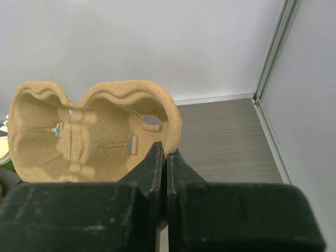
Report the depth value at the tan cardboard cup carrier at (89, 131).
Depth: 16.6 centimetres.
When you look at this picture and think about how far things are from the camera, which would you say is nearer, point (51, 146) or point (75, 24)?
Going with point (51, 146).
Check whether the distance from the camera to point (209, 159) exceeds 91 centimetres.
no
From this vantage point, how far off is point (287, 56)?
I'd say 58.3 centimetres.
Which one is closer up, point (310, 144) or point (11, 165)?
It looks like point (310, 144) is nearer.
